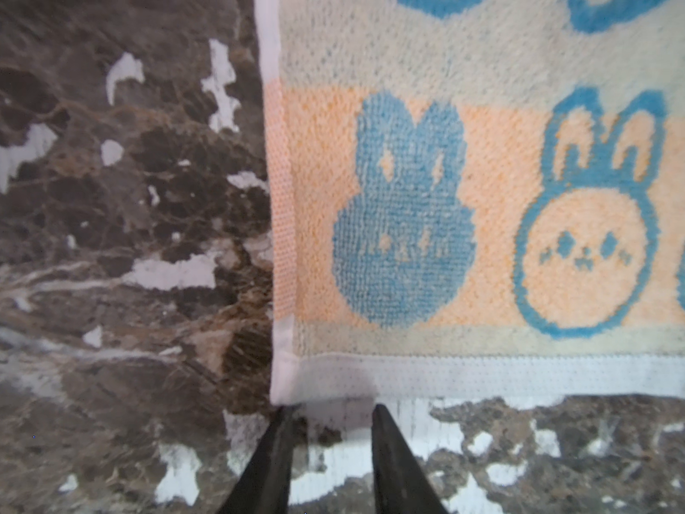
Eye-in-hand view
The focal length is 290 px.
which of the point at column 663, row 476 and the point at column 483, row 104 does the camera see from farther away Answer: The point at column 663, row 476 is further away.
Depth to the point at column 618, row 460, please. Answer: It's 0.116 metres away.
What distance is the point at column 96, row 359 from the camera at? Answer: Around 0.086 metres.
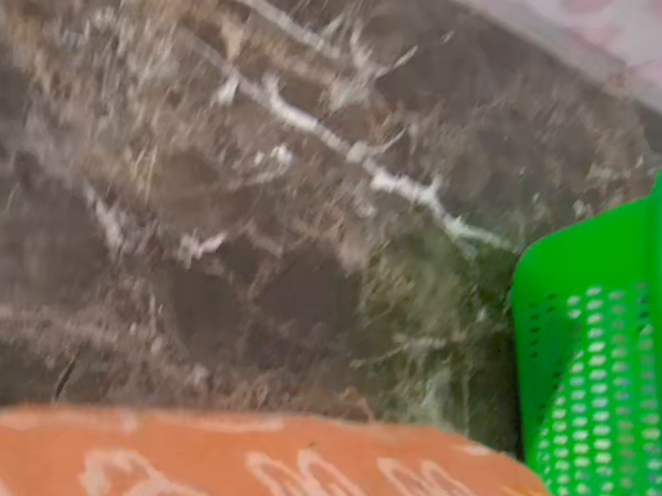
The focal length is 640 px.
which of the point at column 359, row 377 and the point at column 418, row 9 does the camera see from farther away Answer: The point at column 418, row 9 is further away.
Depth to the point at column 129, row 272, please. Answer: It's 0.265 metres away.
What distance is the point at column 388, row 106 from the camera at? Answer: Around 0.408 metres.
